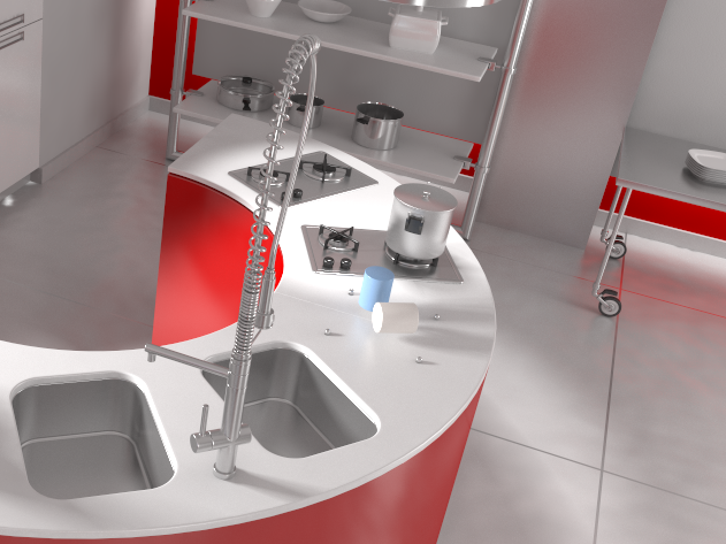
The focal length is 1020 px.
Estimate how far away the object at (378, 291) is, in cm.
278.3
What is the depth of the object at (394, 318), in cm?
268.1
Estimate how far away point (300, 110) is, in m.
5.187
